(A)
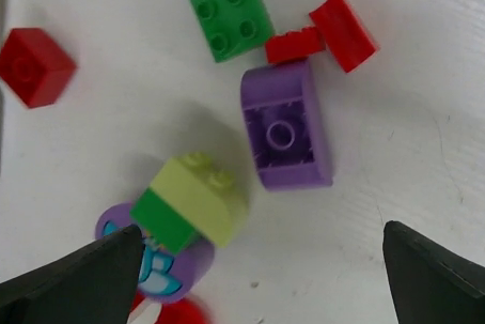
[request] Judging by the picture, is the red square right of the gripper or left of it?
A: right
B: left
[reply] B
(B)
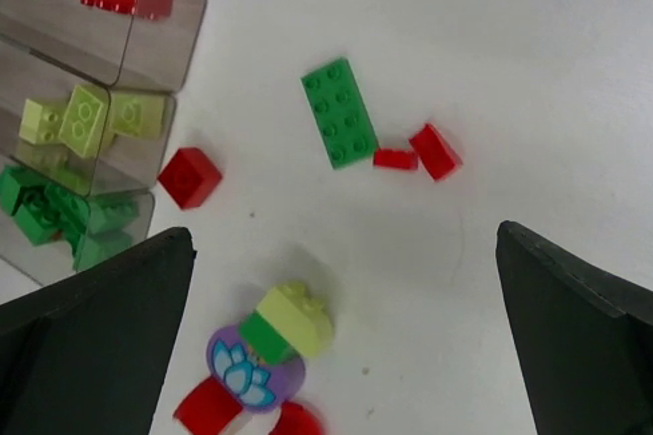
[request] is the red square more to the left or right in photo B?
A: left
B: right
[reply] A
